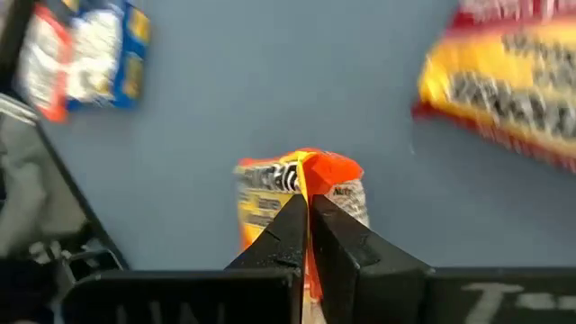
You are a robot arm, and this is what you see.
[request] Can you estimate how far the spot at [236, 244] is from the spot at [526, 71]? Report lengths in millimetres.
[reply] 209
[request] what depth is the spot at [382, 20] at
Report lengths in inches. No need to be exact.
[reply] 7
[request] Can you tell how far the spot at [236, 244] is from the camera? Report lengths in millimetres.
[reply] 234
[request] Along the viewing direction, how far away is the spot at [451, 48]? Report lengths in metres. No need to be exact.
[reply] 0.15
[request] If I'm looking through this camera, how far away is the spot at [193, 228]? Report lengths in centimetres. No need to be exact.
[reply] 26
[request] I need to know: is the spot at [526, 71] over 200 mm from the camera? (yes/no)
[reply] No
